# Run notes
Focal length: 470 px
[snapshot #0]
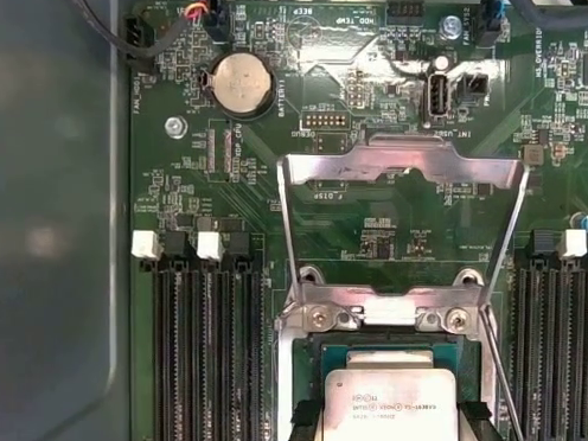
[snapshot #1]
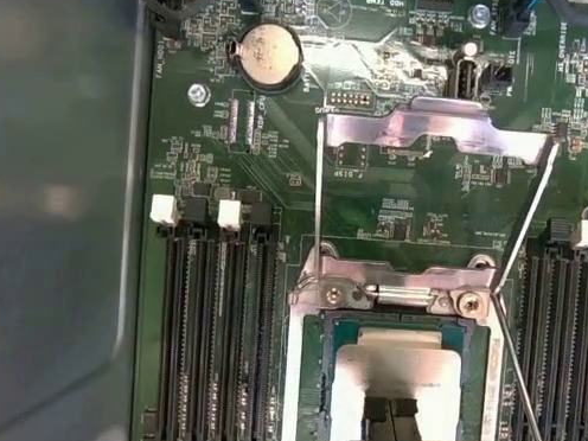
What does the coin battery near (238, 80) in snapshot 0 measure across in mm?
21 millimetres
